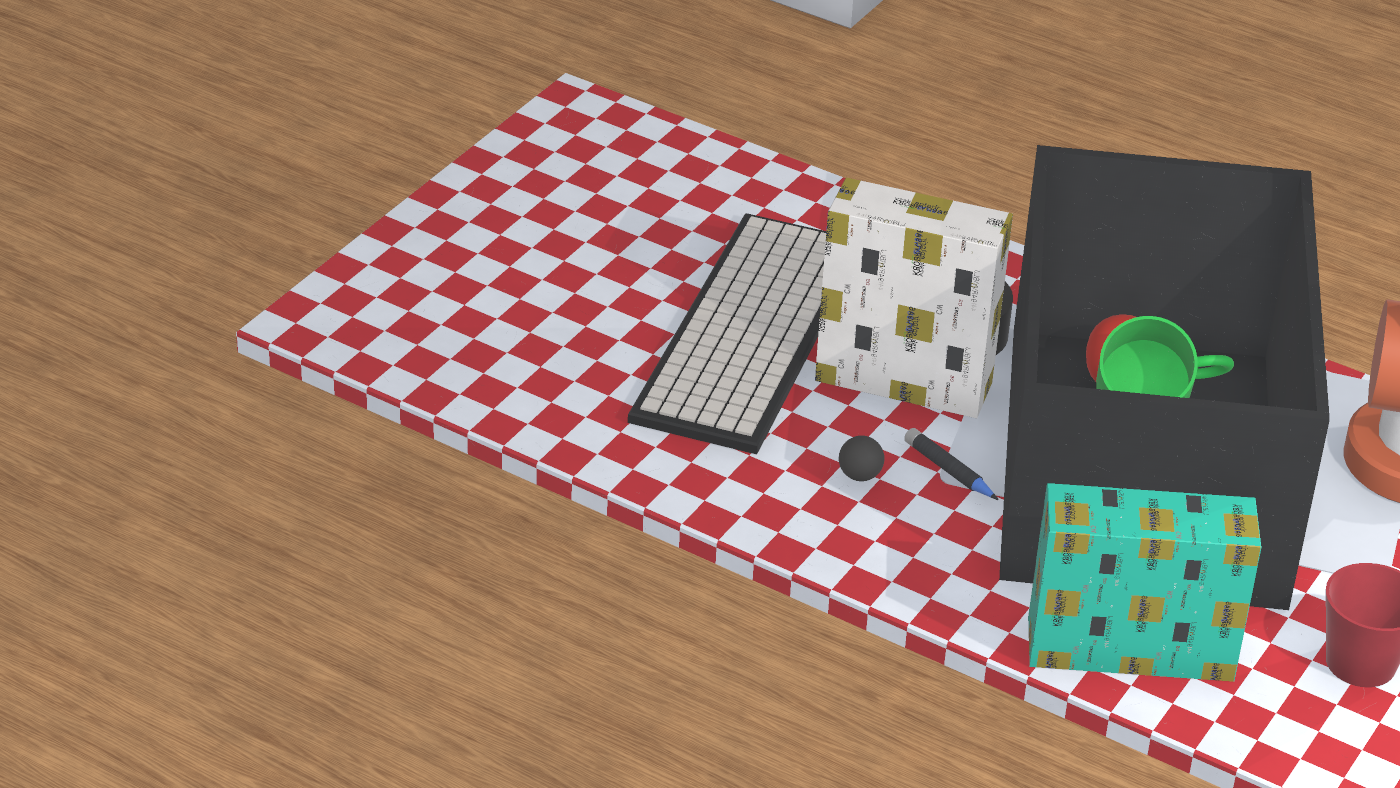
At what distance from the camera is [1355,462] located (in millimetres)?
2851

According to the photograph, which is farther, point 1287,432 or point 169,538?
point 169,538

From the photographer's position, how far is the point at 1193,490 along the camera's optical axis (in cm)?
264.1

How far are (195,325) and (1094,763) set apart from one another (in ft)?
4.46

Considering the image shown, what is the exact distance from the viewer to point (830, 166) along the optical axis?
4376mm

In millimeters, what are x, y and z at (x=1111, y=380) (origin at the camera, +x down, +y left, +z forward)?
(-13, -392, 2886)

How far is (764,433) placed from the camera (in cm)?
286.7

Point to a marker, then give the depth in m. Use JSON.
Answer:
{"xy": [947, 462], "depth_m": 2.837}

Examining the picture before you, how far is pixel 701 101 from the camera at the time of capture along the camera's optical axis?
4.50m

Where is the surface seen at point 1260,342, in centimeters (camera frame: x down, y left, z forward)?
(-5.1, -55.4, 299.1)

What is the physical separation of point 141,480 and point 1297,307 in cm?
160.0

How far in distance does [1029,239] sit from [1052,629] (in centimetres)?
41.3

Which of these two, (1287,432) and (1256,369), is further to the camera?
(1256,369)

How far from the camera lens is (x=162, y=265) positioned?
13.545 feet

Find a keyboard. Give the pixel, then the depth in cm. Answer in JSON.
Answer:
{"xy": [740, 339], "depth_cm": 297.6}

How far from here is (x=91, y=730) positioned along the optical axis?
3.43m

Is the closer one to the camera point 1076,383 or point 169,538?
point 1076,383

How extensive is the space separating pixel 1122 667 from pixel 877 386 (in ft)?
1.40

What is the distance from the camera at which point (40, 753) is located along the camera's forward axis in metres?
3.40
